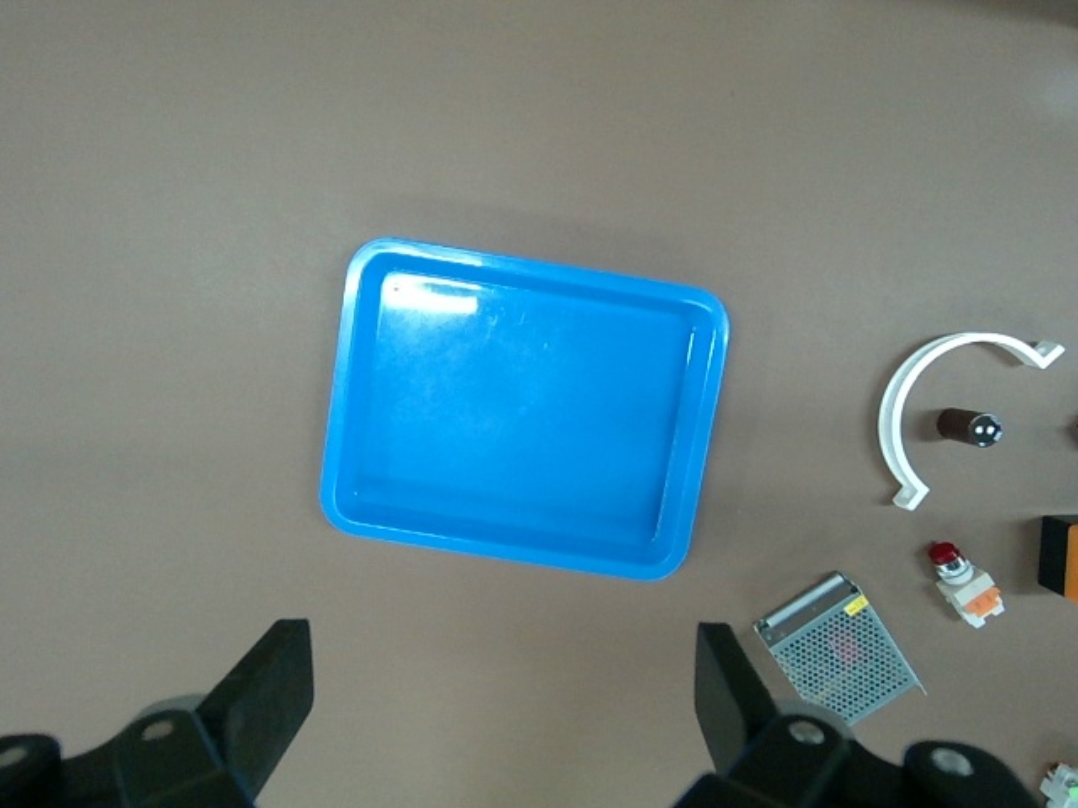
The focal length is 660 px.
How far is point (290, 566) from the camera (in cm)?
61.3
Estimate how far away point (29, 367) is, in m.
0.589
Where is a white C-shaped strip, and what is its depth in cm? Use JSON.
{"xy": [1041, 354], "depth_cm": 58.3}
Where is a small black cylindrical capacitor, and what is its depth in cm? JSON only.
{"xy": [971, 428], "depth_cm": 56.1}
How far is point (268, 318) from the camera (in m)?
0.588
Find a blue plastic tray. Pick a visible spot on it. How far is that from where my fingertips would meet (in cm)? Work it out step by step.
Where the fingertips would meet: pixel (503, 657), depth ≈ 16.4 cm
Blue plastic tray: pixel (522, 404), depth ≈ 59.8 cm
Forward = object depth - fingertip depth = 59.8 - 16.4 = 43.4 cm
Right of the fingertips ≈ -0.9 cm
Down from the fingertips ≈ -6.8 cm
Total distance = sqrt(forward^2 + right^2 + down^2) = sqrt(43.4^2 + (-0.9)^2 + (-6.8)^2) = 43.9 cm
